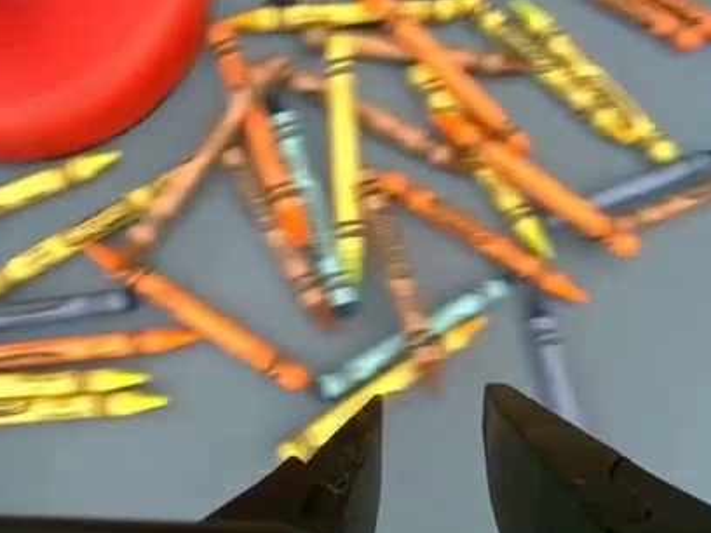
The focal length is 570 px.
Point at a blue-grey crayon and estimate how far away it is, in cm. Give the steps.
Position in the image: (340, 291)
Edge pixels: (274, 96), (347, 314)
Span in pixels = √((347 − 274)² + (314 − 96)²) = 230 px
Physical span ≈ 8.9 cm
Depth = focal length × physical span / span in pixels = 570 × 8.9 / 230 = 22.1 cm
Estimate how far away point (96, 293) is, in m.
0.203
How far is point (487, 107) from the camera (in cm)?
22.0
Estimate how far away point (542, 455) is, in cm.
7.6
